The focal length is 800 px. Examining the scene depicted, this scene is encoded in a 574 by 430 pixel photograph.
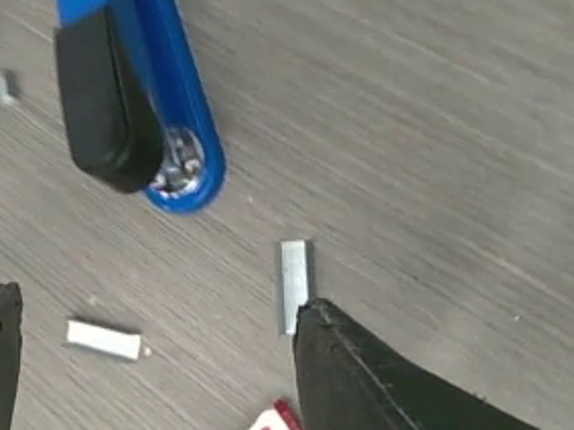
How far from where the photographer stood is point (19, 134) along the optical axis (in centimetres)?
35.7

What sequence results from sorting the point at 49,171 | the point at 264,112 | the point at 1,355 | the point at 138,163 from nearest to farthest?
1. the point at 1,355
2. the point at 138,163
3. the point at 264,112
4. the point at 49,171

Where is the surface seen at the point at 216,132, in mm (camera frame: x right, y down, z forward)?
(-29, -33, 320)

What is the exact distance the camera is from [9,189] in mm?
358

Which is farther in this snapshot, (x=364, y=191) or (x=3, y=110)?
(x=3, y=110)

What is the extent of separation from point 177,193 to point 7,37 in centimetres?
12.4

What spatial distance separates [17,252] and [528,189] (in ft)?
0.717

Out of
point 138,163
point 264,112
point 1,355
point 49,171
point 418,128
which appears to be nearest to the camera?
point 1,355

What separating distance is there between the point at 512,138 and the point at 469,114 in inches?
0.66

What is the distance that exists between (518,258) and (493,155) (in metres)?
0.036

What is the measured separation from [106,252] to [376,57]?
5.44 inches

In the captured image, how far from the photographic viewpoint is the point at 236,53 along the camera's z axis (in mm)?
322

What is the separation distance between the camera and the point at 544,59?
0.284m

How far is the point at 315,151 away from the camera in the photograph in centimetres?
30.9

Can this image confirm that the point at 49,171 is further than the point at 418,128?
Yes

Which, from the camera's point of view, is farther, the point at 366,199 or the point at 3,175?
the point at 3,175

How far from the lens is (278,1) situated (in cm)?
31.7

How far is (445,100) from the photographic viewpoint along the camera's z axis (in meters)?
0.294

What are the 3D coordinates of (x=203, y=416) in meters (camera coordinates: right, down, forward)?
(-0.034, 0.082, 0.320)

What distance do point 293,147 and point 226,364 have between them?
3.54 inches

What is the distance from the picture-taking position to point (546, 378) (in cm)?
27.9

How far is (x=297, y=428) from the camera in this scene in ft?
0.989

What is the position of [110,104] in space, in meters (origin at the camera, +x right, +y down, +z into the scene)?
(-0.060, -0.038, 0.266)
